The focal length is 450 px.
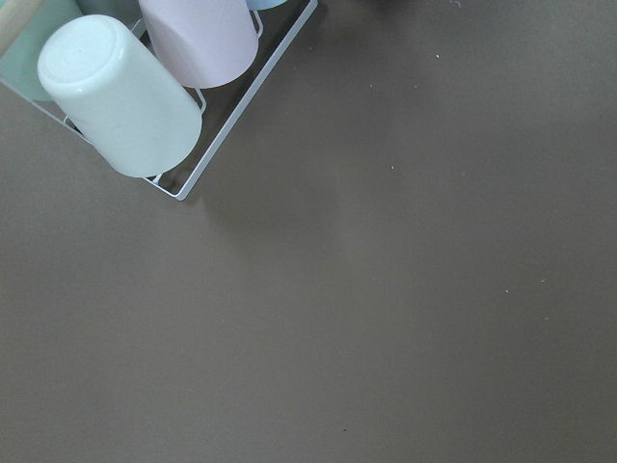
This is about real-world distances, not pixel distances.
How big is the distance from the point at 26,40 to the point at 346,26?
0.260m

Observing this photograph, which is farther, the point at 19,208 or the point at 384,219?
the point at 19,208

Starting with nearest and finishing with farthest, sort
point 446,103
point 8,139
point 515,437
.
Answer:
point 515,437
point 446,103
point 8,139

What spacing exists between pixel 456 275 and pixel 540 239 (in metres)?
0.075

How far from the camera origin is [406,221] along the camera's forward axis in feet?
1.248

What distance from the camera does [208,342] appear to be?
37.7cm

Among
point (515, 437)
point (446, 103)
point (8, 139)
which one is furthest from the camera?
point (8, 139)

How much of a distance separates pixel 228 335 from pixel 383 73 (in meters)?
0.267

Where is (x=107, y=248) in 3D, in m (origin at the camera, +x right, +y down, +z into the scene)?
(-0.178, 0.013, 0.397)

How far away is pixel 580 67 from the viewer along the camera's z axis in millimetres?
390

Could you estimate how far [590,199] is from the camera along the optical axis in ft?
1.219

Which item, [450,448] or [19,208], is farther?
[19,208]

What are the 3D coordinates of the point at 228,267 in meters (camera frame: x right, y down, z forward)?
(-0.069, 0.029, 0.386)

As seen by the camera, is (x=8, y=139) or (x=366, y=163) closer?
(x=366, y=163)

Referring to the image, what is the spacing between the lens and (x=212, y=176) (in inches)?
15.75

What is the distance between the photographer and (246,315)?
0.378m

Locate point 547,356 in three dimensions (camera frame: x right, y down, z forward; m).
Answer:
(0.189, 0.097, 0.355)

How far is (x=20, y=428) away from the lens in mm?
378

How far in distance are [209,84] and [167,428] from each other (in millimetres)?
275

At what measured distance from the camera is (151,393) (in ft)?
1.228

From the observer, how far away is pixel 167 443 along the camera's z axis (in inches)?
14.44

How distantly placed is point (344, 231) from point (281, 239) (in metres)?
0.055

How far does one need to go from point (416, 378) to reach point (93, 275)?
28.9 cm
